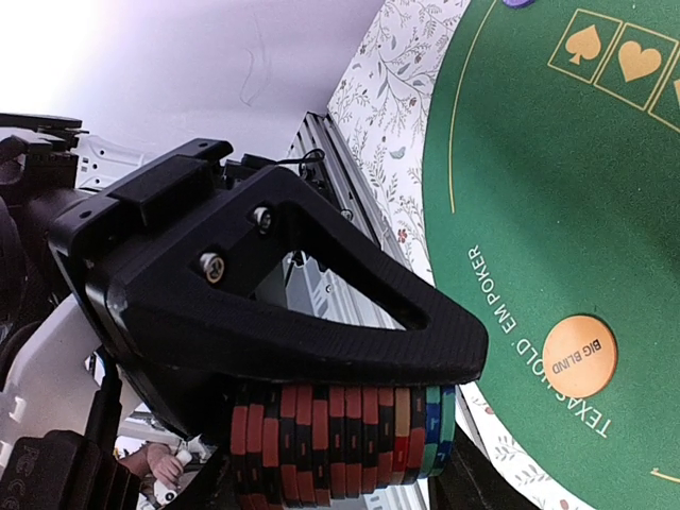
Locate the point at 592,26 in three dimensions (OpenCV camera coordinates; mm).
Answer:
(176, -160, 177)

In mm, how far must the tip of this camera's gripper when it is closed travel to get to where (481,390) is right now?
176

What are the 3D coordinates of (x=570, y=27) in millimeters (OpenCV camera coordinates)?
(168, -166, 193)

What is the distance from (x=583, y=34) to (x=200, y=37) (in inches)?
20.74

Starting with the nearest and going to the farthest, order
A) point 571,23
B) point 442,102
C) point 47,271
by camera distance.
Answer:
point 47,271 → point 571,23 → point 442,102

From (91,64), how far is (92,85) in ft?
0.13

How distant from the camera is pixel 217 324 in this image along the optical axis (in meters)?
0.07

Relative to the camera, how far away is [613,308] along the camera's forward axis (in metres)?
0.16

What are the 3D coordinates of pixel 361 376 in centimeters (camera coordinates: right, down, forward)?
(0.4, 2.6, 7.2)

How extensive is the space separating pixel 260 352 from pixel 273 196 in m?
0.05

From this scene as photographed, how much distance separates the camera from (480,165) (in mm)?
266

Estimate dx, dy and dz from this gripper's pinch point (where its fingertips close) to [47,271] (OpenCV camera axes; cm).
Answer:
(-12.0, -4.5, 1.9)

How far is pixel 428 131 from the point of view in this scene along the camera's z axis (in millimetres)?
327

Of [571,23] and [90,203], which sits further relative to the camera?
[571,23]

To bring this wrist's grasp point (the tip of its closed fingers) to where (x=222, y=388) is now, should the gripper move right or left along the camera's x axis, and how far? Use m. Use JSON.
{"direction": "left", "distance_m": 0.041}

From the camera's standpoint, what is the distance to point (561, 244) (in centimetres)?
19.8

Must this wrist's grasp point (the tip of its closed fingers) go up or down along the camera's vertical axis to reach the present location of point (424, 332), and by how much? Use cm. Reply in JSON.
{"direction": "up", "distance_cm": 3.4}

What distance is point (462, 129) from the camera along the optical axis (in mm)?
287

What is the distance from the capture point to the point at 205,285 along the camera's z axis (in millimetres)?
73

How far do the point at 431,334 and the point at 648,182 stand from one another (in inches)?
6.93

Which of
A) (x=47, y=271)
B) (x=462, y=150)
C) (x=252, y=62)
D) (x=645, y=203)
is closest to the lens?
(x=47, y=271)

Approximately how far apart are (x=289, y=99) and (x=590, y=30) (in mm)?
511

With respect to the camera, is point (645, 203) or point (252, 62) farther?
point (252, 62)

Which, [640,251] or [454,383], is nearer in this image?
[454,383]

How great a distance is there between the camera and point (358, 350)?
0.238 ft

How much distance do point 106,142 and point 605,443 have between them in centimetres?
52.1

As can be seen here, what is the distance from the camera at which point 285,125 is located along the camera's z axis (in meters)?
0.64
